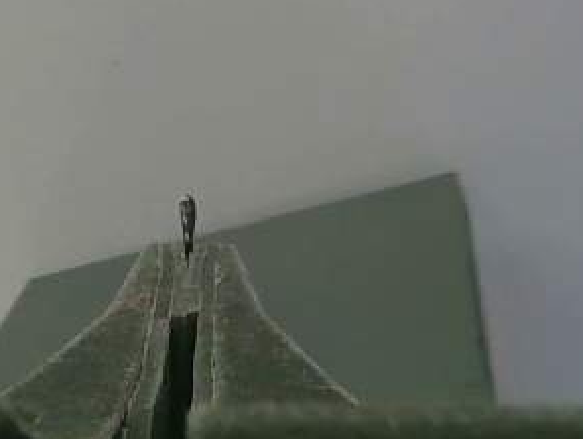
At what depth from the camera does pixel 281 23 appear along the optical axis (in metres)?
0.64

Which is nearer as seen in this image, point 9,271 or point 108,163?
point 108,163

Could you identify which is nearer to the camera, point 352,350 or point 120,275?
point 352,350

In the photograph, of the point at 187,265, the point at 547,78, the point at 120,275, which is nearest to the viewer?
the point at 187,265

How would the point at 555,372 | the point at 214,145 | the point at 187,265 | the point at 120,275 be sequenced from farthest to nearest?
1. the point at 555,372
2. the point at 120,275
3. the point at 214,145
4. the point at 187,265

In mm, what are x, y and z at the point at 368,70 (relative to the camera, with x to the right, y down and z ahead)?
(63, -123, 658)

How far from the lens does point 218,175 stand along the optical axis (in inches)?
28.48

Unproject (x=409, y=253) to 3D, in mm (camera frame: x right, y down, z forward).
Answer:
(88, 25, 619)

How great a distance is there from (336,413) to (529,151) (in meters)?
0.69

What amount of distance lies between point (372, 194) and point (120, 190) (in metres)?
0.23

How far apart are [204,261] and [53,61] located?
23.18 inches

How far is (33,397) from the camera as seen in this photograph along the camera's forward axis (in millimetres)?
78

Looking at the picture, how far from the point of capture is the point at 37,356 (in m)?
0.68

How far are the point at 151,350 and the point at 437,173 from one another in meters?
0.63

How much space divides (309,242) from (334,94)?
12.7cm

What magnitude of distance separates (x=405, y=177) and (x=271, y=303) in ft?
0.58

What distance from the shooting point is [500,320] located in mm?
791

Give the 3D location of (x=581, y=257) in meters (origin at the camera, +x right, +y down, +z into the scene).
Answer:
(0.261, 0.033, 0.746)

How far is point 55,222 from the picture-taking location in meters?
0.76

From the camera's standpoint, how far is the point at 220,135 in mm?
700

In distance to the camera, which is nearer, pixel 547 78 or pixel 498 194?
pixel 547 78

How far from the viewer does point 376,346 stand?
540mm

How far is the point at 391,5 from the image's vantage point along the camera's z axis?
0.63m
